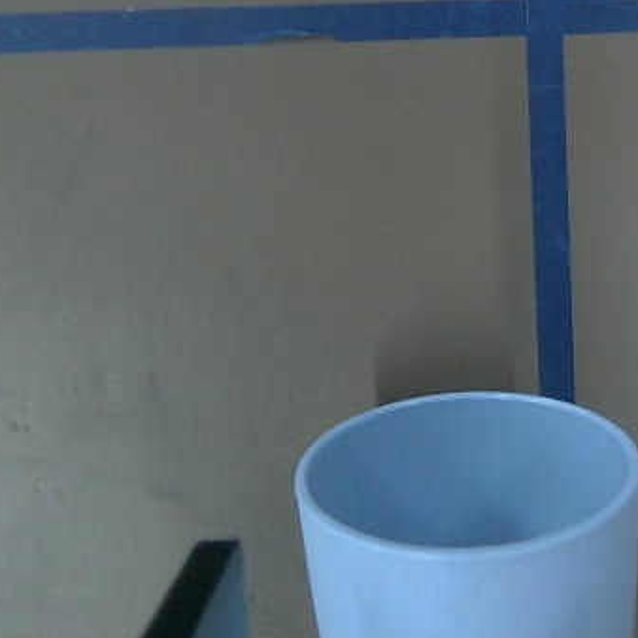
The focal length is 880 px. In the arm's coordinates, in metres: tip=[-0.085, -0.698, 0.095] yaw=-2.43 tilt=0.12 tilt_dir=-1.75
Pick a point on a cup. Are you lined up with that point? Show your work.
Cup: at (470, 520)
Spot straight below the gripper: (505, 546)
Error right in the picture ≈ 0.001 m
Error up in the picture ≈ -0.019 m, ignoring height (the point only appears above the landing spot because of the viewpoint)
Picture right, in the arm's axes = (cos(yaw), sin(yaw)) = (cos(-2.43), sin(-2.43)) = (-0.757, -0.653)
Picture up, in the arm's axes = (-sin(yaw), cos(yaw)) = (0.653, -0.757)
Move = error right · picture right + error up · picture up = 0.001 · (-0.757, -0.653) + (-0.019) · (0.653, -0.757) = (-0.013, 0.014) m
Target = tip + move = (-0.085, -0.698) + (-0.013, 0.014) = (-0.098, -0.684) m
Distance to move = √((-0.013)² + 0.014²) = 0.019 m
Lined up (within 0.02 m)? 0.019 < 0.02, so yes
